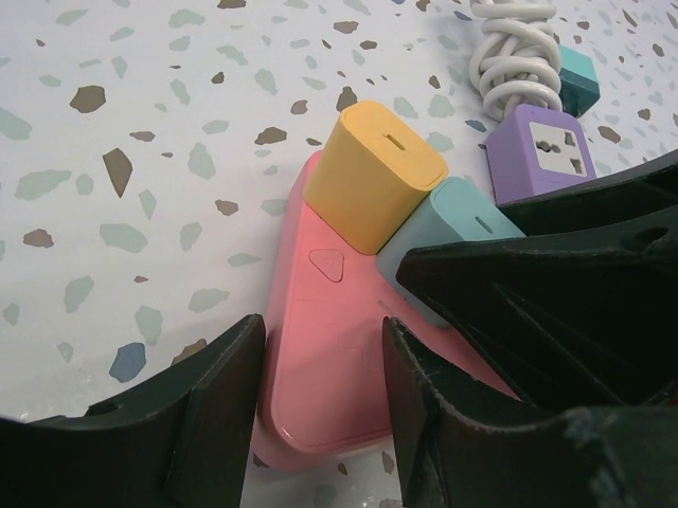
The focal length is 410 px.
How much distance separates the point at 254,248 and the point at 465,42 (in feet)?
0.800

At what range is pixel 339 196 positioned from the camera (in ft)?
0.510

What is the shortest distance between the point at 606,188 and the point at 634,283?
0.046 metres

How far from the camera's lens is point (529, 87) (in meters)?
0.248

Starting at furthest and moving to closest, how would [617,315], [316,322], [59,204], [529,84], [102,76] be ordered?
1. [529,84]
2. [102,76]
3. [59,204]
4. [316,322]
5. [617,315]

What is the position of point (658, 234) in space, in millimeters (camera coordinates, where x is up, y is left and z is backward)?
(5, -70, -92)

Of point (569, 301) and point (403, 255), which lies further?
point (403, 255)

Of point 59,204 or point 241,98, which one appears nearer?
point 59,204

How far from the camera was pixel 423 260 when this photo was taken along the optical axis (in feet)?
0.459

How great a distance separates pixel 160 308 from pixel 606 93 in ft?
1.252

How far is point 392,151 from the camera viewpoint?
14.3 centimetres

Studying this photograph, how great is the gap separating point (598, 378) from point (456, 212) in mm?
64

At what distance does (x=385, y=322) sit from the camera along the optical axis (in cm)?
13.8

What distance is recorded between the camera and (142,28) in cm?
23.2

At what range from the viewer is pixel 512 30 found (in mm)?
256

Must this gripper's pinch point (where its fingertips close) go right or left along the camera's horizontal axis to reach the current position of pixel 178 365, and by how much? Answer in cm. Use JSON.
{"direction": "left", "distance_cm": 3.1}

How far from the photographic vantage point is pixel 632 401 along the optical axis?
10.5 cm

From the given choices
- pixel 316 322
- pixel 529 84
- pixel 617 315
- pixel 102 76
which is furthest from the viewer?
pixel 529 84

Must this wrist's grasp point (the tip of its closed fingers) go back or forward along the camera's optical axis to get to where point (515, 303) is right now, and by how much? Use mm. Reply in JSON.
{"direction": "back", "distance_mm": 26}

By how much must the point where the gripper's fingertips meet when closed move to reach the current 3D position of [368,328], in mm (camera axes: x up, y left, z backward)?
(-1, -16, -1)

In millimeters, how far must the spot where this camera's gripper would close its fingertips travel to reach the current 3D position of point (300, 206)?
50

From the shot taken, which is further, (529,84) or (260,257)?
(529,84)

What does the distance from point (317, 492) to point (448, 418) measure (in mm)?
120

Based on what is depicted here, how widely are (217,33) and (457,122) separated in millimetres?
161

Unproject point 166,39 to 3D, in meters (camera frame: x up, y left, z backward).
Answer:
(0.125, 0.103, -0.234)

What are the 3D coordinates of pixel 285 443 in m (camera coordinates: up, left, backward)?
(-0.054, 0.018, -0.119)

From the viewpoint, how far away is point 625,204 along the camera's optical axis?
5.05 inches
